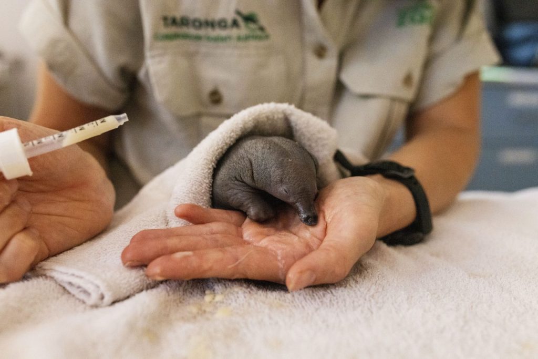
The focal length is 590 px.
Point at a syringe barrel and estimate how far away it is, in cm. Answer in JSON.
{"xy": [73, 135], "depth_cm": 34.4}
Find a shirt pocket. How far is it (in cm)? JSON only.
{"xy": [217, 81], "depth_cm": 54.3}
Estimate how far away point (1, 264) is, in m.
0.334
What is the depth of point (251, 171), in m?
0.397
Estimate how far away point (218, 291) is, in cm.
34.8
